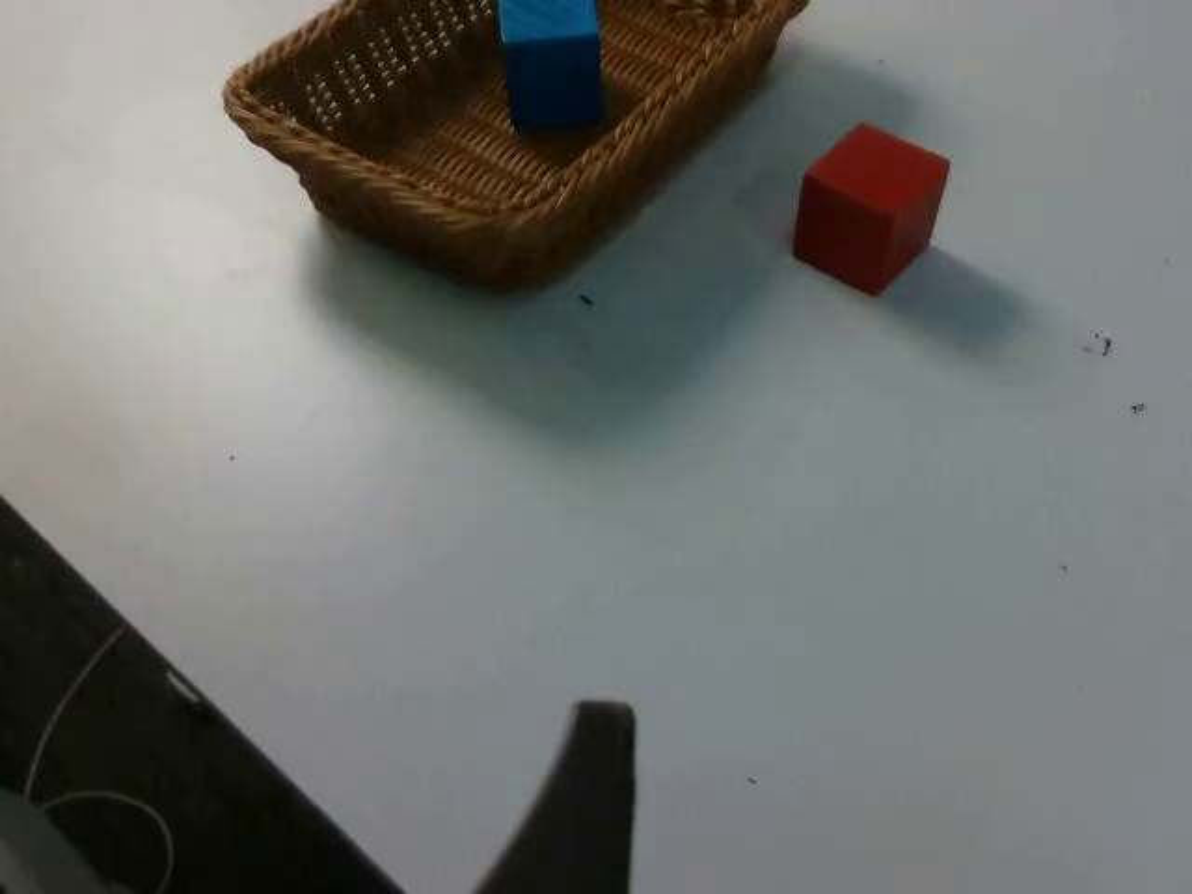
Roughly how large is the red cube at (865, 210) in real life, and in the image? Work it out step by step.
Real span ≈ 7.0 cm
Endpoints: (836, 278), (898, 136)
Span in pixels = √((898 - 836)² + (278 - 136)²) = 155 px
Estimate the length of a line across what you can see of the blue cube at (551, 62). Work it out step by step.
Real span ≈ 4.8 cm
Endpoints: (507, 66), (599, 59)
Span in pixels = √((599 - 507)² + (66 - 59)²) = 92 px
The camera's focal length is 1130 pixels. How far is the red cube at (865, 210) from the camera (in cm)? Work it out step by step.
Depth = focal length · real span / span in pixels = 1130 · 7.0 / 155 = 51.0 cm
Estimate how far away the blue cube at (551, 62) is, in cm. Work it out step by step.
Depth = focal length · real span / span in pixels = 1130 · 4.8 / 92 = 59.0 cm
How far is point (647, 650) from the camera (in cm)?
43.5
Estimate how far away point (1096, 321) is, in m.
0.534
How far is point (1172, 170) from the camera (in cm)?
59.9
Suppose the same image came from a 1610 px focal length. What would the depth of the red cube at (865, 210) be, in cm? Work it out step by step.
Depth = focal length · real span / span in pixels = 1610 · 7.0 / 155 = 72.7 cm
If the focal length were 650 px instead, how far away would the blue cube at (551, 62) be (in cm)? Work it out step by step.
Depth = focal length · real span / span in pixels = 650 · 4.8 / 92 = 33.9 cm
